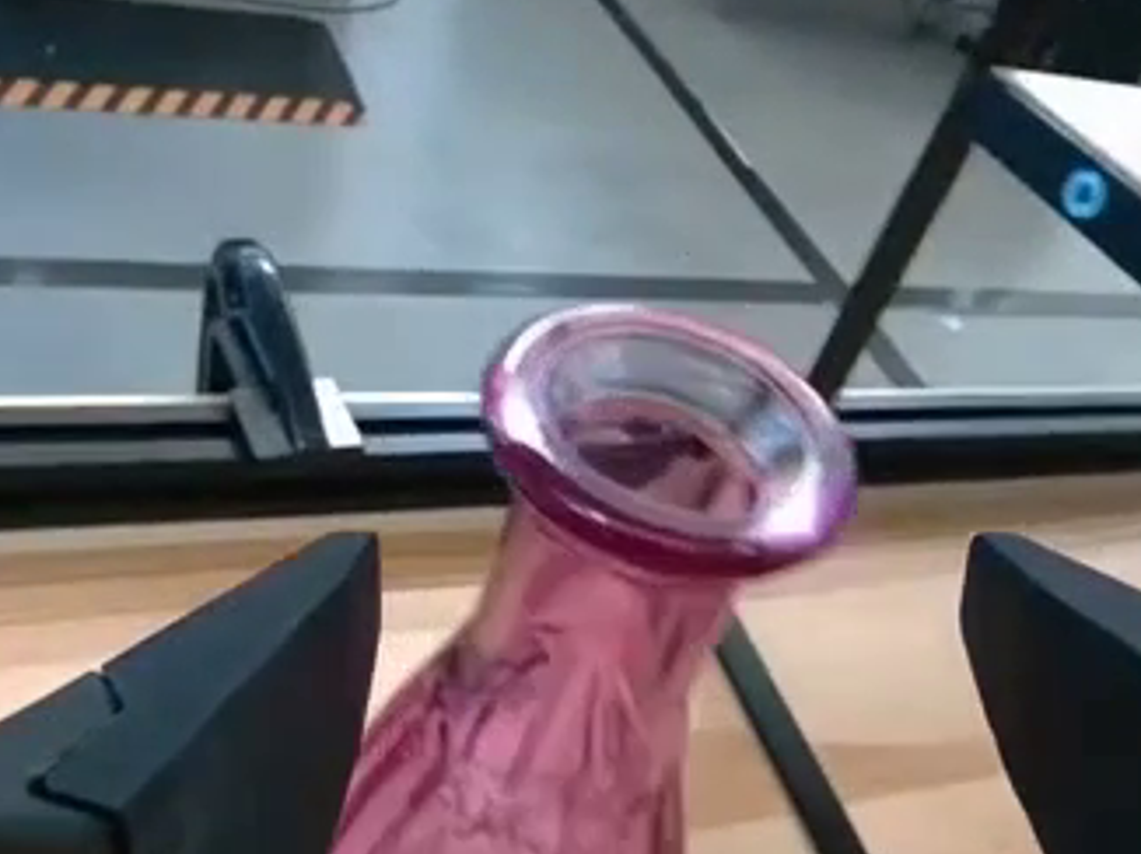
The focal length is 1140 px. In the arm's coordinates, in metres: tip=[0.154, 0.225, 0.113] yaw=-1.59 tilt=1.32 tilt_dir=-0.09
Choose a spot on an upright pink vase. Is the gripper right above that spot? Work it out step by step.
Upright pink vase: at (561, 694)
Going straight down, the gripper lands at: (689, 585)
Gap right in the image ≈ -0.011 m
Gap up in the image ≈ -0.009 m
Image right, in the arm's axes = (cos(yaw), sin(yaw)) = (cos(-1.59), sin(-1.59)) = (-0.019, -1.000)
Image up, in the arm's axes = (-sin(yaw), cos(yaw)) = (1.000, -0.019)
Move = gap right × image right + gap up × image up = -0.011 × (-0.019, -1.000) + (-0.009) × (1.000, -0.019) = (-0.009, 0.011) m
Target = tip + move = (0.154, 0.225) + (-0.009, 0.011) = (0.145, 0.236) m
Length of the move = √((-0.009)² + 0.011²) = 0.014 m
Lined up (within 0.02 m)? 0.014 < 0.02, so yes
